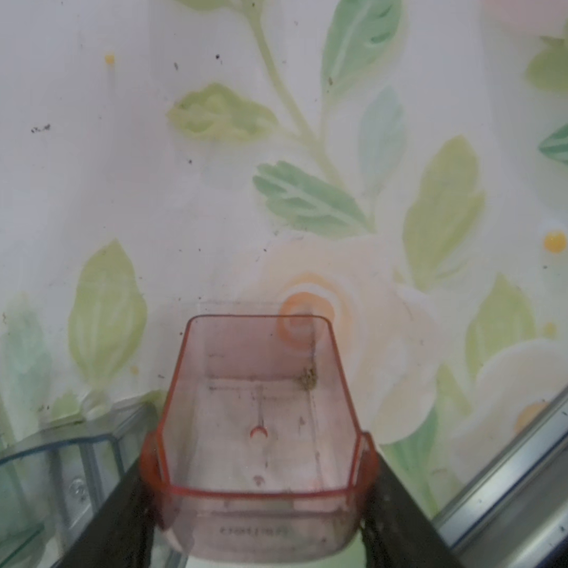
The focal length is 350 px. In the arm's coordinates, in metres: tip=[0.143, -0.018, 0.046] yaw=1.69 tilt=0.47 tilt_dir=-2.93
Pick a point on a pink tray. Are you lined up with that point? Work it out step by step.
Pink tray: at (251, 419)
Spot straight below the gripper: (258, 468)
Error right in the image ≈ -0.005 m
Error up in the image ≈ -0.005 m (measured parallel to the ground, though from here the point appears above the landing spot)
Image right, in the arm's axes = (cos(yaw), sin(yaw)) = (cos(1.69), sin(1.69)) = (-0.119, 0.993)
Image up, in the arm's axes = (-sin(yaw), cos(yaw)) = (-0.993, -0.119)
Move = error right × image right + error up × image up = -0.005 × (-0.119, 0.993) + (-0.005) × (-0.993, -0.119) = (0.006, -0.004) m
Target = tip + move = (0.143, -0.018) + (0.006, -0.004) = (0.149, -0.022) m
Distance to move = √(0.006² + (-0.004)²) = 0.007 m
Lined up (within 0.02 m)? 0.007 < 0.02, so yes
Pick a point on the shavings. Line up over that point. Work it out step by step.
Shavings: at (307, 377)
Spot straight below the gripper: (258, 468)
Error right in the image ≈ 0.017 m
Error up in the image ≈ 0.010 m
Image right, in the arm's axes = (cos(yaw), sin(yaw)) = (cos(1.69), sin(1.69)) = (-0.119, 0.993)
Image up, in the arm's axes = (-sin(yaw), cos(yaw)) = (-0.993, -0.119)
Move = error right × image right + error up × image up = 0.017 × (-0.119, 0.993) + 0.010 × (-0.993, -0.119) = (-0.012, 0.016) m
Target = tip + move = (0.143, -0.018) + (-0.012, 0.016) = (0.131, -0.002) m
Distance to move = √((-0.012)² + 0.016²) = 0.02000 m
Lined up to begin with (within 0.02 m)? 0.02000 ≥ 0.02, so no
